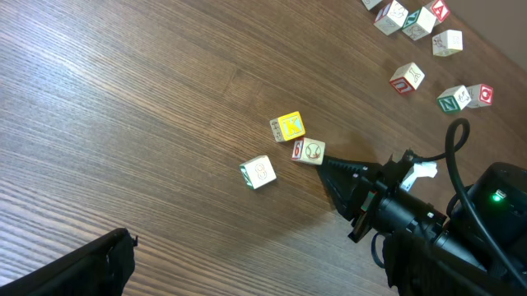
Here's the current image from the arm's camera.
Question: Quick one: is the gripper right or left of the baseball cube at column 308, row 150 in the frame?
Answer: left

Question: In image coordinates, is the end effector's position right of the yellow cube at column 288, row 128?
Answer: no

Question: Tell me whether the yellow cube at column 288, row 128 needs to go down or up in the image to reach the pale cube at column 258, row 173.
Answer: down

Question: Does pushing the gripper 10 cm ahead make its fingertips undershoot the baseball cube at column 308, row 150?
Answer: yes

